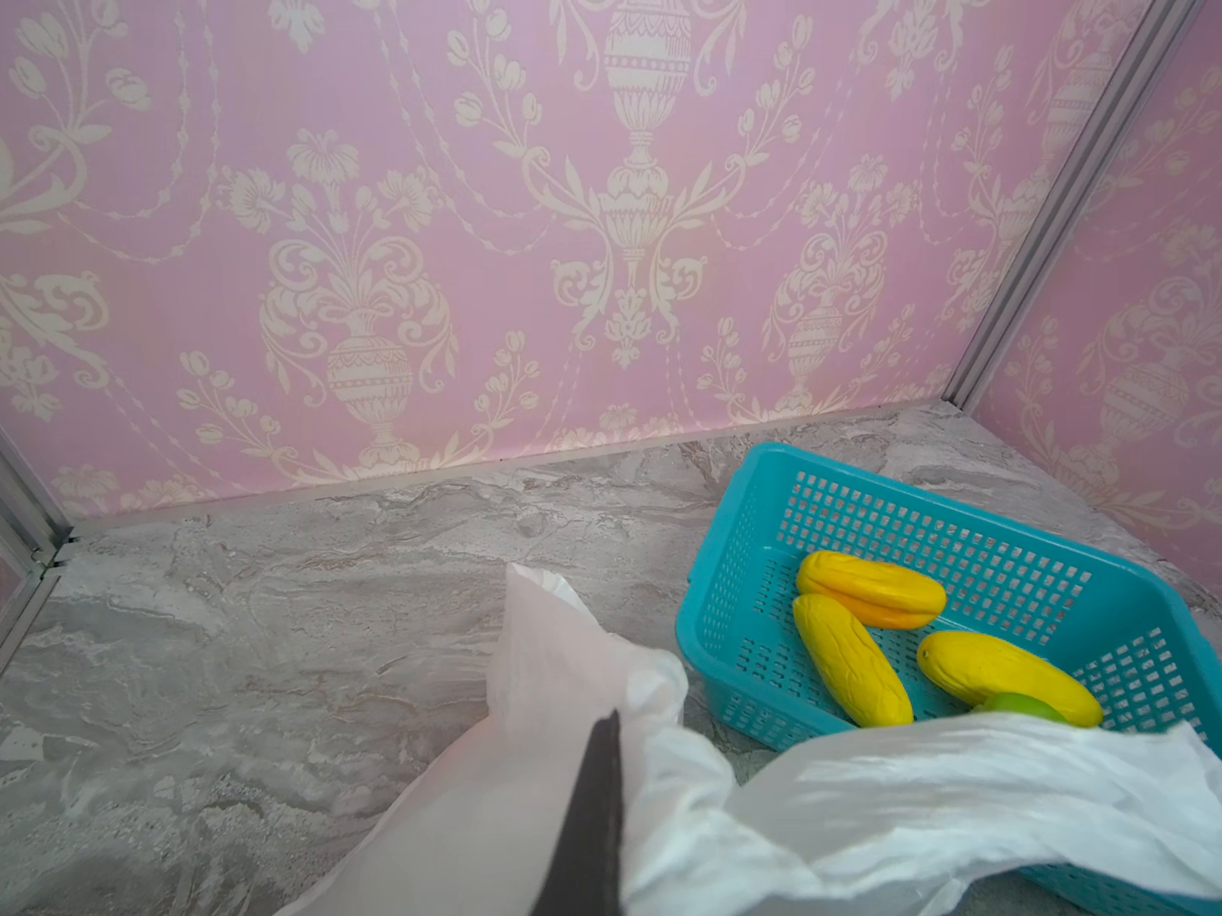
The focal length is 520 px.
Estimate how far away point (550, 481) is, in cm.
62.1
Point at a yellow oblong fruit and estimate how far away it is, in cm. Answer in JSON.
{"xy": [860, 679], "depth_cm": 41.7}
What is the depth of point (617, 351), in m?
0.634
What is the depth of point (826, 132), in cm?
56.2
